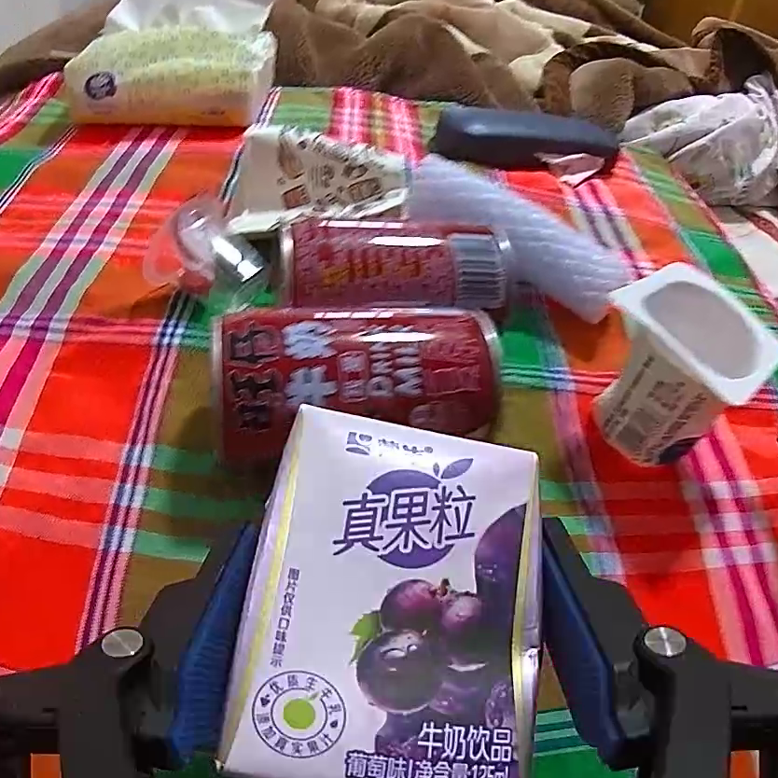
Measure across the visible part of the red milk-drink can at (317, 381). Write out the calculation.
True size ≈ 8.2 cm
Opposite edges: (212, 388), (500, 370)
Apparent size = sqrt((500 - 212)^2 + (388 - 370)^2) = 289 px
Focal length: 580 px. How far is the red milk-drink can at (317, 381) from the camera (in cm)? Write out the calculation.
Depth = focal length * true size / apparent size = 580 * 8.2 / 289 = 16.5 cm
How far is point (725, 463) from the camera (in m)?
0.219
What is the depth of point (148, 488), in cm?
16.8
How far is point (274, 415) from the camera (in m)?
0.150
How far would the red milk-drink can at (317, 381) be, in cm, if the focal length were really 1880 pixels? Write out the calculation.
Depth = focal length * true size / apparent size = 1880 * 8.2 / 289 = 53.3 cm
